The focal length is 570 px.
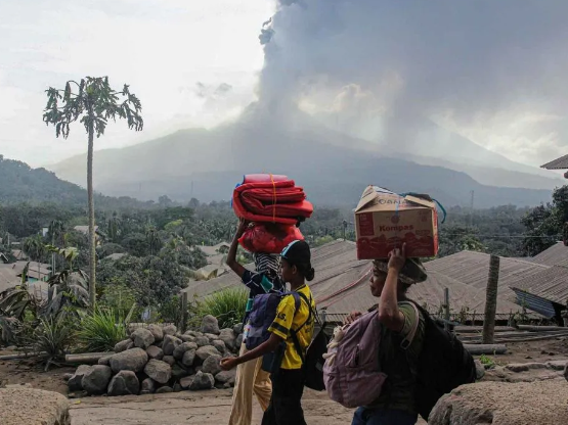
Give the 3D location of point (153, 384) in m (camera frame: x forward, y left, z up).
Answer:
(7.32, 1.70, -2.24)

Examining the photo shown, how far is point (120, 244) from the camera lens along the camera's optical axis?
49367 mm

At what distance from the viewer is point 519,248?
34251mm

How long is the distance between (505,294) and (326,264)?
14.5ft

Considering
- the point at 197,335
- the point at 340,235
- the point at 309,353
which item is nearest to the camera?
the point at 309,353

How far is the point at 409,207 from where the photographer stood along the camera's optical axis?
116 inches

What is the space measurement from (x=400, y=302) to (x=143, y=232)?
2155 inches

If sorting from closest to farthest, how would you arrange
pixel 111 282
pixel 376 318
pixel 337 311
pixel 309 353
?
pixel 376 318
pixel 309 353
pixel 337 311
pixel 111 282

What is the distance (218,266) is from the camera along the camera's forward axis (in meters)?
38.8

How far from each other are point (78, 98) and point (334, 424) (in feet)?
45.9

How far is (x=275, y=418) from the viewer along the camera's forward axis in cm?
356

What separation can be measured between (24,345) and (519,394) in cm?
763

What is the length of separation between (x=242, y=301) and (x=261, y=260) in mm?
6122

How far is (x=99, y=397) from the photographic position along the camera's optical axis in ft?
23.1

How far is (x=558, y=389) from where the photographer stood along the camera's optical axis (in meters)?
4.28

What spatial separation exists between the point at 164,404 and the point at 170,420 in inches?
29.4

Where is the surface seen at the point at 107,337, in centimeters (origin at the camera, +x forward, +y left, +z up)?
(828, 259, -185)

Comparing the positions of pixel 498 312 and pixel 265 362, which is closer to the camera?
pixel 265 362

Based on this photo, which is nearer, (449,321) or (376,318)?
(376,318)

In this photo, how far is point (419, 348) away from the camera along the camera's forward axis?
9.08 ft

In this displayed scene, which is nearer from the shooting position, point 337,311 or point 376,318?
point 376,318

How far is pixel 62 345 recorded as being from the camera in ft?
27.4

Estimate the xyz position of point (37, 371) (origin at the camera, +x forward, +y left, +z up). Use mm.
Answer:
(8117, 3587, -2316)
